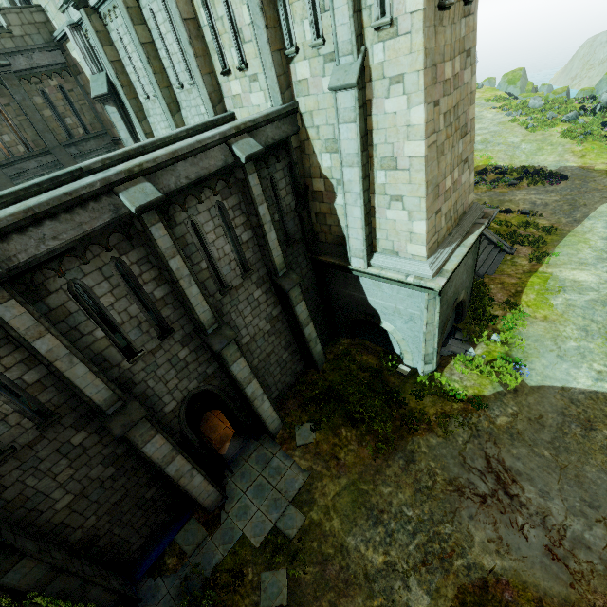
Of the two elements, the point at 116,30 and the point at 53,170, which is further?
the point at 53,170

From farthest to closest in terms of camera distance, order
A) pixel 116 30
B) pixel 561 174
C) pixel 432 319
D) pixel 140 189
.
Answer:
pixel 561 174, pixel 116 30, pixel 432 319, pixel 140 189

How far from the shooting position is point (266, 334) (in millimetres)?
11695

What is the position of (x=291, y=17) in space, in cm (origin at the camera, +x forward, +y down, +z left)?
(820, -773, 32)

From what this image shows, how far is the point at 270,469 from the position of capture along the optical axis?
11312mm

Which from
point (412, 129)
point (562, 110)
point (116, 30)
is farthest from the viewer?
point (562, 110)

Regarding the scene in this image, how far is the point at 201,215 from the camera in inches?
337

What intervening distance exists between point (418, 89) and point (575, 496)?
1202cm

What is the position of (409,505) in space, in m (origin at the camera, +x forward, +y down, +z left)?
(9.55, 6.37, -3.33)

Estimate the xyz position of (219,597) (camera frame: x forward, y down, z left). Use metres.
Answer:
(8.78, 8.52, 2.43)

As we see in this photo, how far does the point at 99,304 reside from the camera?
7242 millimetres

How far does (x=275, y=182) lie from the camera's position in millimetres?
10219

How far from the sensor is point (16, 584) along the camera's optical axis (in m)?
6.75

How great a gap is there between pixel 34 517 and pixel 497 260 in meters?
21.7

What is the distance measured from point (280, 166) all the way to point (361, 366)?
8506 millimetres

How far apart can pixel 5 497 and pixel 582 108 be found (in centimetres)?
4804

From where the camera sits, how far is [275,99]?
9398mm

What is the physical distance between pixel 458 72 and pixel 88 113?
2022cm

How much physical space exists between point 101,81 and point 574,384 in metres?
25.1

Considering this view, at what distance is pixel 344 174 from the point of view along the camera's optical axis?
927 centimetres

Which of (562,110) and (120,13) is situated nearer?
(120,13)

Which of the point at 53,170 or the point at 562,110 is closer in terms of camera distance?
the point at 53,170

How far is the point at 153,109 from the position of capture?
48.7 ft
